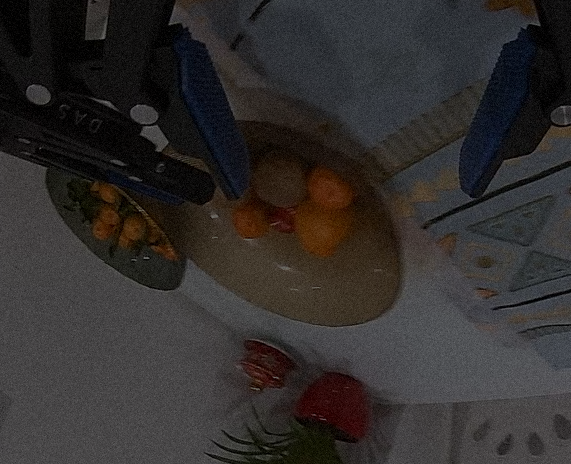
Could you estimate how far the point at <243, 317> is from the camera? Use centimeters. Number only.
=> 74.5
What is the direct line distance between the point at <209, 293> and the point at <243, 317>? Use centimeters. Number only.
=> 8.0
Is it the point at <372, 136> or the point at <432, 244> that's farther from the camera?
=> point at <432, 244>
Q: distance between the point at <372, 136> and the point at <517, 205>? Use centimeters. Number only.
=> 13.1
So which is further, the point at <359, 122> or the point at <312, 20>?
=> point at <359, 122>
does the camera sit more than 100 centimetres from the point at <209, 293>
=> No
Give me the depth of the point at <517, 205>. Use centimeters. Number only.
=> 27.8
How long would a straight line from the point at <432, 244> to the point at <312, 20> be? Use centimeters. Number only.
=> 22.9
